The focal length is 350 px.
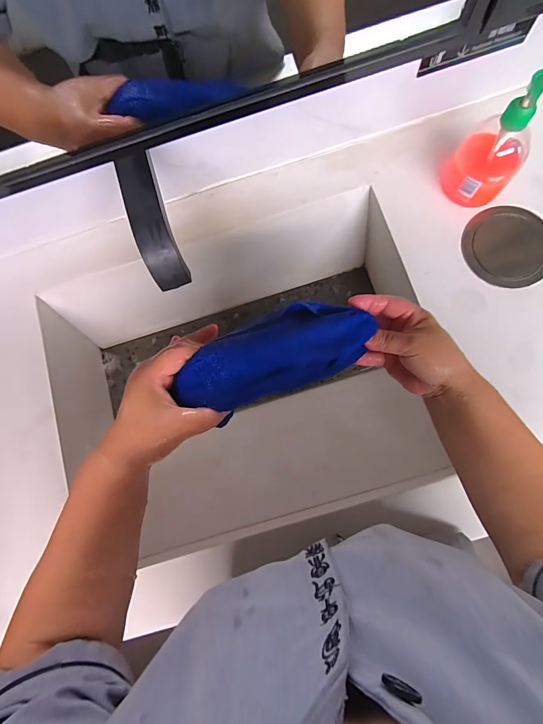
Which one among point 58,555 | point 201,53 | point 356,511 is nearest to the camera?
point 58,555

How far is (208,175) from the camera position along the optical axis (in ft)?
1.781

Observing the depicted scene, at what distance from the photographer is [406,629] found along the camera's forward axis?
203 millimetres

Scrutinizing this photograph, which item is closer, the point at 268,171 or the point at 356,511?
the point at 356,511

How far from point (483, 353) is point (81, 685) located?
55.1cm

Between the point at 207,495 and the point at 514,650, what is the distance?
1.421 ft

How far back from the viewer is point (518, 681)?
161 millimetres

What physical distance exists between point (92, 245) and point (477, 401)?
61.2cm

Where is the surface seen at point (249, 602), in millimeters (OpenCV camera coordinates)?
(-16, 173, 254)

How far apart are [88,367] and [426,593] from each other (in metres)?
0.604

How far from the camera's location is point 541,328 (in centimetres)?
48.6

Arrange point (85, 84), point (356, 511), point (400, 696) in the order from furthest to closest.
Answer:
point (356, 511) > point (85, 84) > point (400, 696)

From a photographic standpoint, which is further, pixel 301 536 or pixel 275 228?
pixel 275 228

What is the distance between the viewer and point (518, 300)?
49.0 cm

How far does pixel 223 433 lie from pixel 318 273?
349mm

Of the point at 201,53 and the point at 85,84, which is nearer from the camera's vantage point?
the point at 85,84

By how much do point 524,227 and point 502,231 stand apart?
1.07 inches

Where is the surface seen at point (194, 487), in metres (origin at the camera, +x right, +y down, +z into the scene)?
(-0.118, 0.192, 0.541)

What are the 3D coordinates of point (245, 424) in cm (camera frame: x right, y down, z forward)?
(-4.5, 10.6, 60.2)

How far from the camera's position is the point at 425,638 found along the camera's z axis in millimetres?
195

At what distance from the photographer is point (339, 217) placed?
0.583m

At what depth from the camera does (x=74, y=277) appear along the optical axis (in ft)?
1.936

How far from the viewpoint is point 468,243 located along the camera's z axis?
0.517 meters
